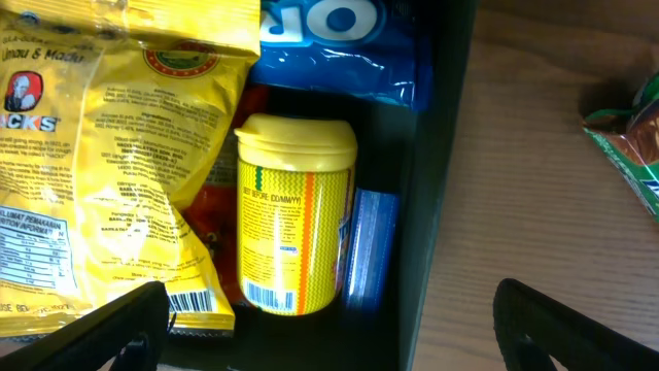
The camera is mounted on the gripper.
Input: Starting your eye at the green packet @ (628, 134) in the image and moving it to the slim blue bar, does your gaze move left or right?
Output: left
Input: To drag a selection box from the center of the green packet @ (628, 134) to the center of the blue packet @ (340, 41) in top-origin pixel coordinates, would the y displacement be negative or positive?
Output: negative
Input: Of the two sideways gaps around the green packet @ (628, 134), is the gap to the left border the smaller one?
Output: no
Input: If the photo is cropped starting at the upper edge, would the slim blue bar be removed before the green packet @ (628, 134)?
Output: no
